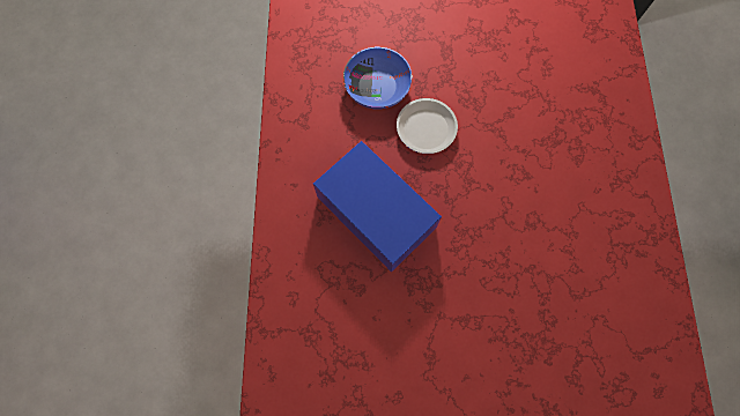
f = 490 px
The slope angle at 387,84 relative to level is 0 deg.
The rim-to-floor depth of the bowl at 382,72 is 3.2 centimetres.
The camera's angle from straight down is 17 deg.
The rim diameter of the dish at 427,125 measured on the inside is 9.8 centimetres.
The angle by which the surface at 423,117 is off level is 0 deg.
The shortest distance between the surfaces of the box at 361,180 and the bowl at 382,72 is 8.0 centimetres.
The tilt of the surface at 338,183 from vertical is 90 deg.
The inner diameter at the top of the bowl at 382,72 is 11.7 centimetres.
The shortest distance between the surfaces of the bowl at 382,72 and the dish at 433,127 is 1.3 centimetres.
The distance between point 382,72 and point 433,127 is 14.3 centimetres.
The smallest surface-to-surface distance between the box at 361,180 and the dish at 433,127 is 6.5 centimetres.
